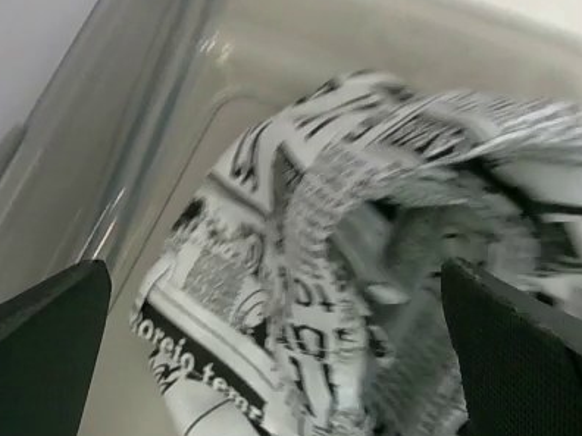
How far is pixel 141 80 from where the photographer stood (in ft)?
1.313

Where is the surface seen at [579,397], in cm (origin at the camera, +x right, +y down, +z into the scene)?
(4.1, 2.5, 8.4)

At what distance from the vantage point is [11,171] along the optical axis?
344mm

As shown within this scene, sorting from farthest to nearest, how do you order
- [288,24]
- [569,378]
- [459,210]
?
[288,24], [459,210], [569,378]

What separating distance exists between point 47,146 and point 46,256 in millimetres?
76

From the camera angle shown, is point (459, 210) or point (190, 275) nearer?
point (459, 210)

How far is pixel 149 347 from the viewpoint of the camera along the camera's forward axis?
392mm

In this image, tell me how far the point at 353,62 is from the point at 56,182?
0.210m

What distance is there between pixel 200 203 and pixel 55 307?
9.78 inches

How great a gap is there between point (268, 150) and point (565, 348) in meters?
0.213

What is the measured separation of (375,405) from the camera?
0.310 m

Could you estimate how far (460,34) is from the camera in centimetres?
31.9

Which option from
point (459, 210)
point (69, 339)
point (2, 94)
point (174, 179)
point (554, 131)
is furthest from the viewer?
point (174, 179)

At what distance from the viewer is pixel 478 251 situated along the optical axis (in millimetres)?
282

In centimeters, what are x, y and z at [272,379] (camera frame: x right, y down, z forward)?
(-1.0, 8.7, 31.3)

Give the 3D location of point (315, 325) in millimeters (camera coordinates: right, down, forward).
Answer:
(10, 44, 242)

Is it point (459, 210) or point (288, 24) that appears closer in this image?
point (459, 210)

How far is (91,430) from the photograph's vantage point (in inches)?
15.22

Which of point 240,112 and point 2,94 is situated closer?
point 2,94

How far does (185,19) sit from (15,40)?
0.372ft

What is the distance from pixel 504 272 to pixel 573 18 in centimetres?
23.0

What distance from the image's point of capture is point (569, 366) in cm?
8.7

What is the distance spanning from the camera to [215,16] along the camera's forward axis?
0.399m
